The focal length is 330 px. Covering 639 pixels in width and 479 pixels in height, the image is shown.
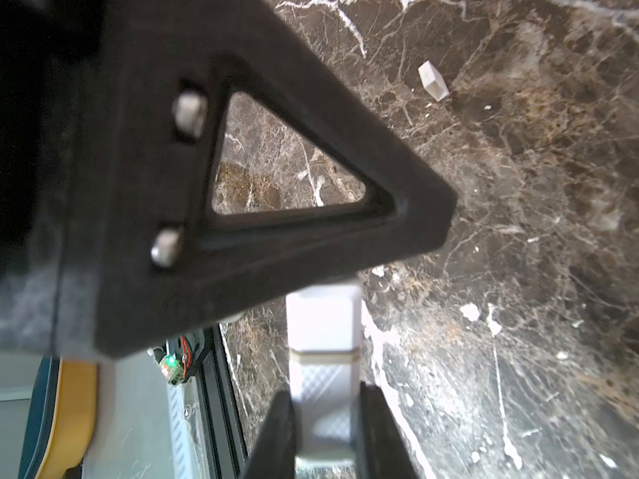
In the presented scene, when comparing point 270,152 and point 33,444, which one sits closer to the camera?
point 270,152

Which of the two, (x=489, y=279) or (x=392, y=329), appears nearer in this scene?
(x=489, y=279)

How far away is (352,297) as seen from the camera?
80 millimetres

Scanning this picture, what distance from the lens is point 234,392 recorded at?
0.321m

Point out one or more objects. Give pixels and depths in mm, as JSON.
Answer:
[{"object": "cap", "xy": [325, 319], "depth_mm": 82}, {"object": "white drive", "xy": [325, 383], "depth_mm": 88}]

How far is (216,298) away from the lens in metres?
0.064

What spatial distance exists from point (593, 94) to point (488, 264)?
3.37 inches

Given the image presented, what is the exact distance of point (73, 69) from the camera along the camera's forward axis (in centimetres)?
4.4

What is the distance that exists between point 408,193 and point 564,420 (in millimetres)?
124

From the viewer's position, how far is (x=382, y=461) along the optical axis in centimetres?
6.9

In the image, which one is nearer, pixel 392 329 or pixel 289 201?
pixel 392 329

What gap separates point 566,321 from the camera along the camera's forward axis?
0.140 m

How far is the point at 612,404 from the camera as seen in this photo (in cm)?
12.6

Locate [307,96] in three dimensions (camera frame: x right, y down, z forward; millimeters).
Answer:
(-2, -25, 60)

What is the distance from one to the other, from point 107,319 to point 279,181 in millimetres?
283

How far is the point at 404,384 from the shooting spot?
0.191 metres

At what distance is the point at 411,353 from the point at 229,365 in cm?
20.7

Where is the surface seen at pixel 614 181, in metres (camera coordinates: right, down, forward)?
(0.123, -0.023, 0.134)
